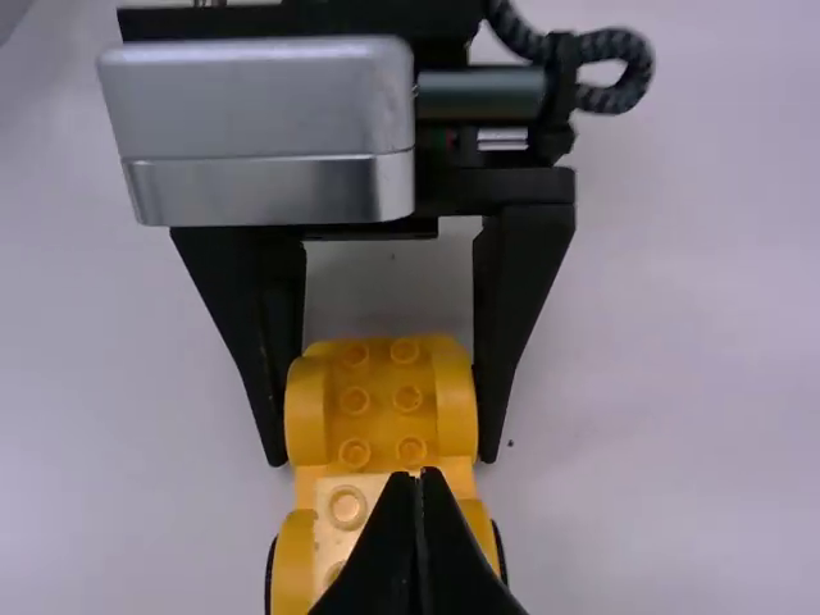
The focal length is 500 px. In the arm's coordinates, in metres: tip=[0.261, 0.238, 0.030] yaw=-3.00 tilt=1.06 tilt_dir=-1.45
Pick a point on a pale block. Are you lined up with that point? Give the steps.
Pale block: at (345, 499)
Going straight down, the gripper lands at: (407, 559)
Offset right in the picture ≈ -0.018 m
Offset up in the picture ≈ 0.012 m
Picture right, in the arm's axes = (cos(yaw), sin(yaw)) = (cos(-3.00), sin(-3.00)) = (-0.990, -0.141)
Picture up, in the arm's axes = (-sin(yaw), cos(yaw)) = (0.141, -0.990)
Move = offset right × picture right + offset up × picture up = -0.018 × (-0.990, -0.141) + 0.012 × (0.141, -0.990) = (0.020, -0.009) m
Goal = tip + move = (0.261, 0.238) + (0.020, -0.009) = (0.281, 0.229) m
Distance to move = √(0.020² + (-0.009)²) = 0.022 m
Lined up (within 0.02 m)? 0.022 ≥ 0.02, so no
